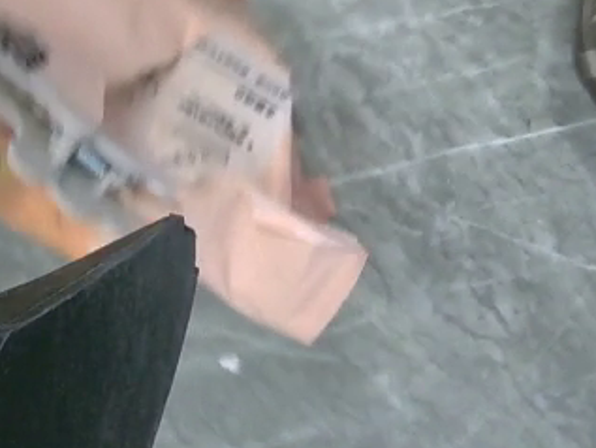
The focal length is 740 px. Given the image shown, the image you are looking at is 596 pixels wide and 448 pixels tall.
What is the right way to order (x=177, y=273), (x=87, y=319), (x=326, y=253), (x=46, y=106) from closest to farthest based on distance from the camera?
(x=87, y=319) < (x=177, y=273) < (x=46, y=106) < (x=326, y=253)

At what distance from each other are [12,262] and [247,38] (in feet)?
0.59

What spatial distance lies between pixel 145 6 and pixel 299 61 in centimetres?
11.4

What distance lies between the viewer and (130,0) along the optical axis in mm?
286

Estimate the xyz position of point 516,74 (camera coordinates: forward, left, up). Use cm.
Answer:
(38.7, -11.8, 8.1)

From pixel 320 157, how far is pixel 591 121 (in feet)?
0.50

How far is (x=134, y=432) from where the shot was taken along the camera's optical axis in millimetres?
130

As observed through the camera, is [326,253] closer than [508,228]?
Yes

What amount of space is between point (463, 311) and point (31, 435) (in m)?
0.33

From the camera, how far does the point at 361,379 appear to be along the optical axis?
0.41 m

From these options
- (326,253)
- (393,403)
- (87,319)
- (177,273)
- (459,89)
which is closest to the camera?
(87,319)

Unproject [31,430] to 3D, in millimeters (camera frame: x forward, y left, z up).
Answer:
(99, 31, -24)

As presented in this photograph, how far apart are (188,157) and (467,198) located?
166 millimetres

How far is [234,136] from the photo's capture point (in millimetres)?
298

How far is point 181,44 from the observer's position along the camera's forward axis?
0.982 feet

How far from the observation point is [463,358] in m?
0.41

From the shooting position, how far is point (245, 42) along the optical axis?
0.30 metres

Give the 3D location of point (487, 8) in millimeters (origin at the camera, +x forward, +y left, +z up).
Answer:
(382, -102, 116)

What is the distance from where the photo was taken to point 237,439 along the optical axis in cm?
41.7

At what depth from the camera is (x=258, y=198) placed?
10.16 inches

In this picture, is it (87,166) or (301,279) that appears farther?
(301,279)

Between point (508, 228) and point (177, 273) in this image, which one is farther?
point (508, 228)

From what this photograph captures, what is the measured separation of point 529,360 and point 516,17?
0.19 metres
